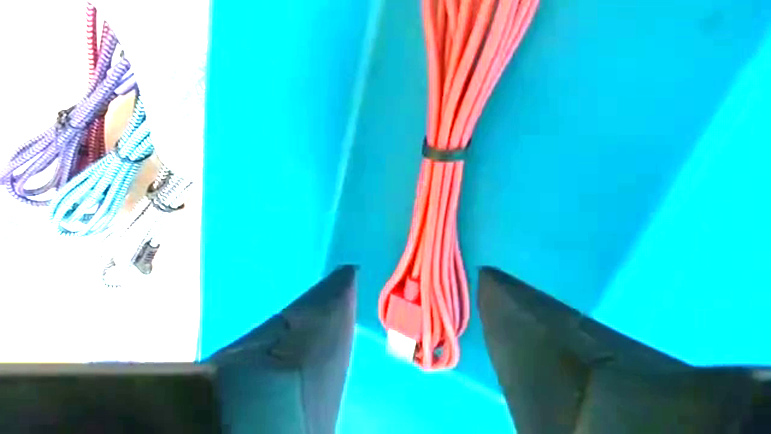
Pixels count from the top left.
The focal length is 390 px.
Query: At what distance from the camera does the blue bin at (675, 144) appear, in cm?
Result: 11.5 cm
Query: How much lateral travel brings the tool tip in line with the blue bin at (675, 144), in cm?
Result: right by 7.6 cm
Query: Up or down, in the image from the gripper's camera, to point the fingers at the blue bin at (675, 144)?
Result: up
